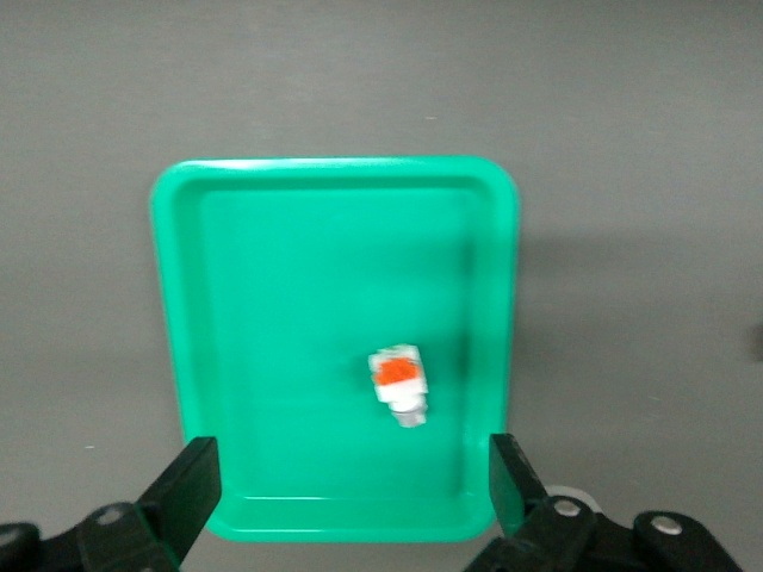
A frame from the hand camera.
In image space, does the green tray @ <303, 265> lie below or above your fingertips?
In the camera image, the green tray @ <303, 265> is above the fingertips.
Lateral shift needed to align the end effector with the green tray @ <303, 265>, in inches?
Should be 2.2 in to the left.
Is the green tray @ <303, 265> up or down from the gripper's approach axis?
It's up.
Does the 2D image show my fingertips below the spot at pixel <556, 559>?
No.
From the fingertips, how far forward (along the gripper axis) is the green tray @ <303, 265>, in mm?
Around 211 mm forward.
